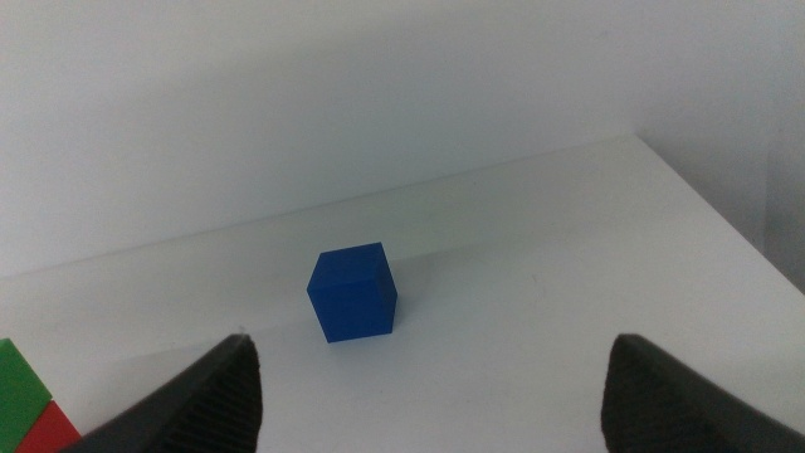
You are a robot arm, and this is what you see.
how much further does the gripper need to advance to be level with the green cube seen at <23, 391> Roughly 18.2 cm ahead of the tips.
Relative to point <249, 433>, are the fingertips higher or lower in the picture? In the picture, the fingertips appear higher than point <249, 433>.
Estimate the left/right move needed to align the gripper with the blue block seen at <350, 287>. 4.4 cm to the left or so.
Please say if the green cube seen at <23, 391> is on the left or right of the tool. Left, judging by the image.
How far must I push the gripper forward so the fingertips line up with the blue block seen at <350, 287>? Looks like 25.7 cm.
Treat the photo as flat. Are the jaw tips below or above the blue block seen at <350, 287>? In the photo, the jaw tips are below the blue block seen at <350, 287>.
